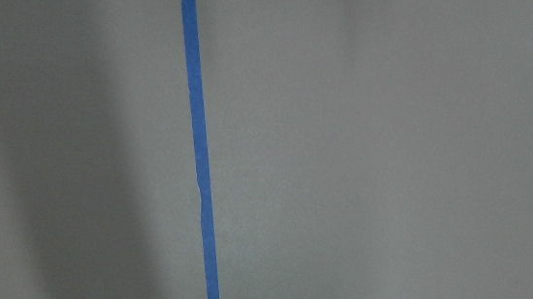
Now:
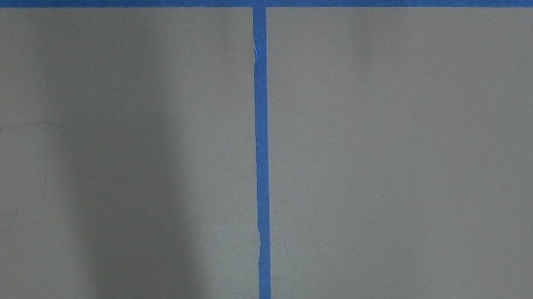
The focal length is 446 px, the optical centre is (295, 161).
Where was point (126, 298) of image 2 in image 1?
[59, 263]
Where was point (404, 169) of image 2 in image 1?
[352, 116]
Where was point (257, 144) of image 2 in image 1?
[191, 92]
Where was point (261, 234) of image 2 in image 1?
[201, 190]
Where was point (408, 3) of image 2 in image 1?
out of view
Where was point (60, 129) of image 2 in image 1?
out of view
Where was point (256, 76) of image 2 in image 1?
[185, 15]
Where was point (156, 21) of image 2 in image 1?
out of view
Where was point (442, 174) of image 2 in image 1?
[393, 120]
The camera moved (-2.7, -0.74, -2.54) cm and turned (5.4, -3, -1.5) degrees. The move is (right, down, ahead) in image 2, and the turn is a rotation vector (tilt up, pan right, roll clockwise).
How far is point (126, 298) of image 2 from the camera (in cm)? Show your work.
In image 1: (59, 263)
Lens distortion: small
Without the rotation = (59, 263) rotated by (-5.4, 3, 1.5) degrees = (79, 299)
Shift in x = 79 − 126 = -47 px
Pixels from centre = 79 − 295 = -216 px
Depth = (focal length × move right − pixels from centre × move ahead) ÷ shift = (446 × (-2.7) − (-216) × (-2.54)) ÷ (-47) = (-1204.2 − 548.64) ÷ (-47) = -1752.84 ÷ (-47) = 37.3 cm
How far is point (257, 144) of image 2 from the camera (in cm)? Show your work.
In image 1: (191, 92)
Lens distortion: small
Without the rotation = (191, 92) rotated by (-5.4, 3, 1.5) degrees = (218, 133)
Shift in x = 218 − 257 = -39 px
Pixels from centre = 218 − 295 = -77 px
Depth = (focal length × move right − pixels from centre × move ahead) ÷ shift = (446 × (-2.7) − (-77) × (-2.54)) ÷ (-39) = (-1204.2 − 195.58) ÷ (-39) = -1399.78 ÷ (-39) = 35.9 cm
